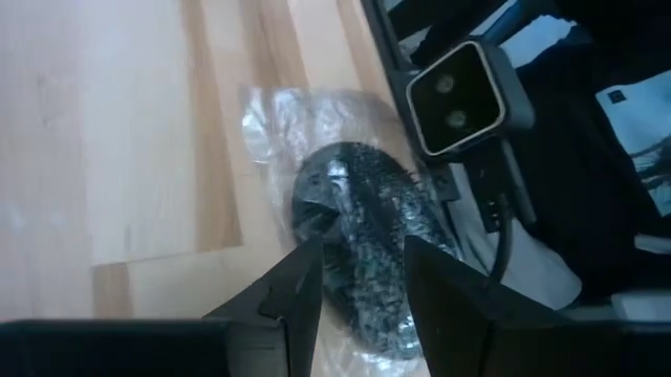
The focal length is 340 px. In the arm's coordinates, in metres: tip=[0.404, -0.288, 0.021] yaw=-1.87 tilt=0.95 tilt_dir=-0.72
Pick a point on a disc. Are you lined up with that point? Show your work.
Disc: pixel (366, 236)
Where the gripper would land if lowered straight down: (337, 266)
Error right in the picture ≈ 0.011 m
Error up in the picture ≈ 0.014 m
Picture right, in the arm's axes = (cos(yaw), sin(yaw)) = (cos(-1.87), sin(-1.87)) = (-0.295, -0.956)
Picture up, in the arm's axes = (-sin(yaw), cos(yaw)) = (0.956, -0.295)
Move = error right × picture right + error up × picture up = 0.011 × (-0.295, -0.956) + 0.014 × (0.956, -0.295) = (0.010, -0.015) m
Goal = tip + move = (0.404, -0.288) + (0.010, -0.015) = (0.414, -0.303) m
Length of the move = √(0.010² + (-0.015)²) = 0.018 m
Lined up (within 0.02 m)? 0.018 < 0.02, so yes
